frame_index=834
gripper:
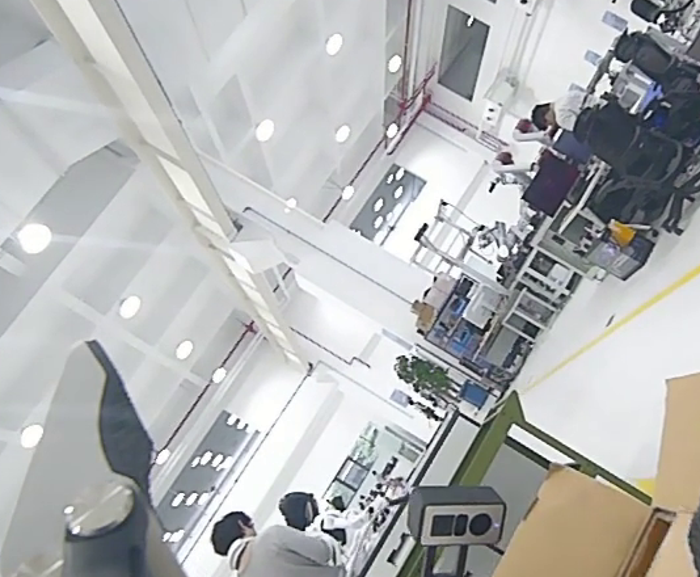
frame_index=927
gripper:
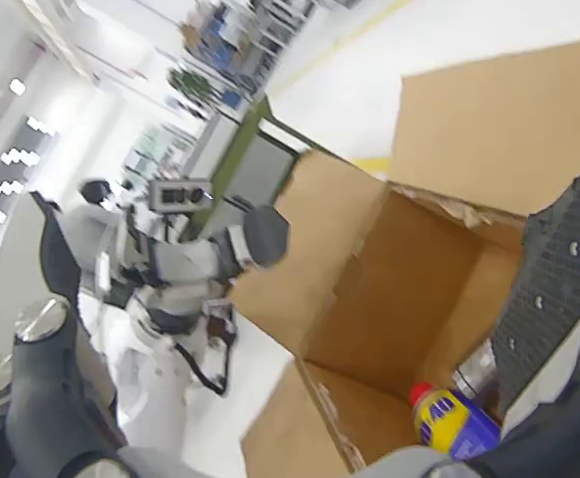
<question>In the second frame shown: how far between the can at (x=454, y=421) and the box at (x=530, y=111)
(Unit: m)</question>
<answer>Roughly 0.29 m.</answer>
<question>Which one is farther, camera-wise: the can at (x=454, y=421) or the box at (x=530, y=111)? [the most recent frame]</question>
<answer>The can is further away.</answer>
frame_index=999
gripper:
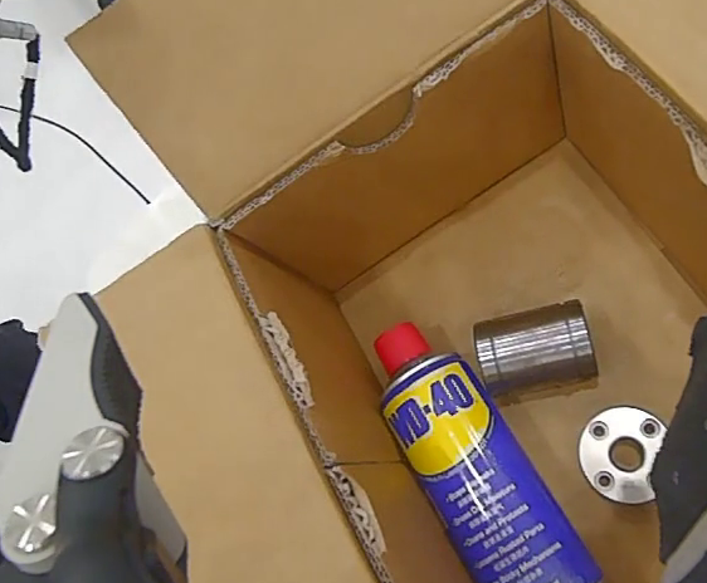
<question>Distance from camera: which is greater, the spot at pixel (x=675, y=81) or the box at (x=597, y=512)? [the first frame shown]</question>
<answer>I think the spot at pixel (x=675, y=81).</answer>
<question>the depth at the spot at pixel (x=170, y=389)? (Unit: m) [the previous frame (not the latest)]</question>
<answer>That's 0.52 m.</answer>
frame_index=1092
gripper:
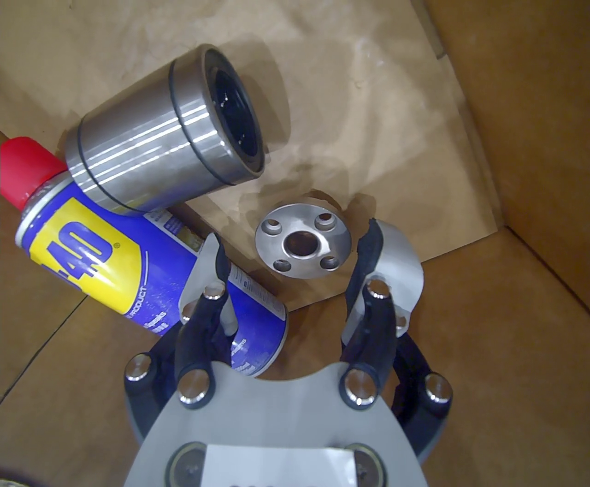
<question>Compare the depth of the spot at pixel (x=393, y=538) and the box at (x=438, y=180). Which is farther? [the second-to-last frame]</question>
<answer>the box at (x=438, y=180)</answer>
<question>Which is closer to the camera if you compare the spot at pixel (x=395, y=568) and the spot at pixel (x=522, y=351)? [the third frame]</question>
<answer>The spot at pixel (x=395, y=568), I think.</answer>
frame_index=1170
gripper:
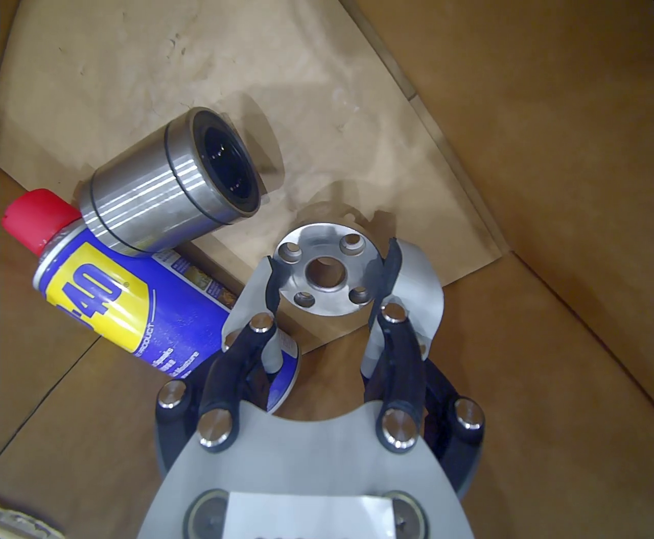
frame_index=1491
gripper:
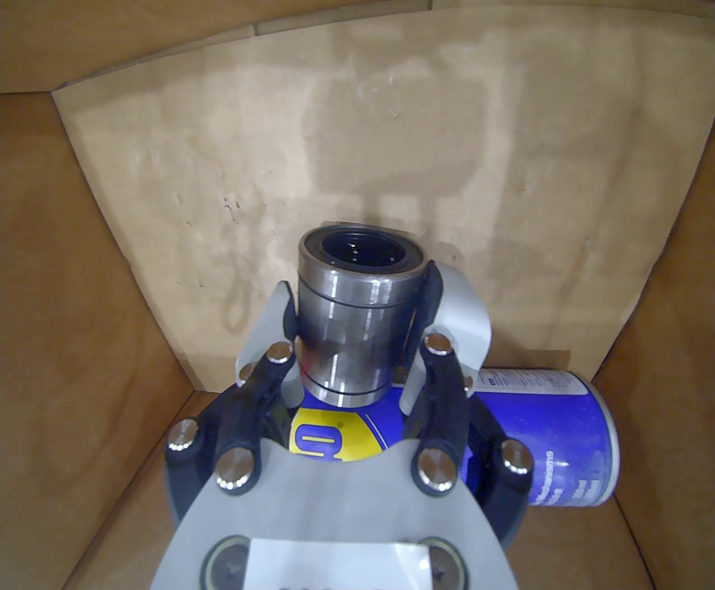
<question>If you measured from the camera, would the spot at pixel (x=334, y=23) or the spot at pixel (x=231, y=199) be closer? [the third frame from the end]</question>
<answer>Going with the spot at pixel (x=334, y=23).</answer>
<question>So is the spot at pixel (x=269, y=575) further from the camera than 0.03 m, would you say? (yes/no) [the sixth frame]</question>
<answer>Yes</answer>
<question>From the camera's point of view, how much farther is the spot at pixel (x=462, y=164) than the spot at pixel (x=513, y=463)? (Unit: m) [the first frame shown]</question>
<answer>About 4.73 m.</answer>
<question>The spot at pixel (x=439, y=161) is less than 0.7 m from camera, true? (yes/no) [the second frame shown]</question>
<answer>Yes</answer>
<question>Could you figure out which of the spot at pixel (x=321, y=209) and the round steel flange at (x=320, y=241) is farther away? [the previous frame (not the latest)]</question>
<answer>It would be the spot at pixel (x=321, y=209).</answer>
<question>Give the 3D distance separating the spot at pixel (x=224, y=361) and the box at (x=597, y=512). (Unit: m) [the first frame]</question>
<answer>It's about 7.27 m.</answer>
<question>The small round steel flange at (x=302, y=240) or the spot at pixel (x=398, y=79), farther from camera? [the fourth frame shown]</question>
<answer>The small round steel flange at (x=302, y=240) is further.</answer>
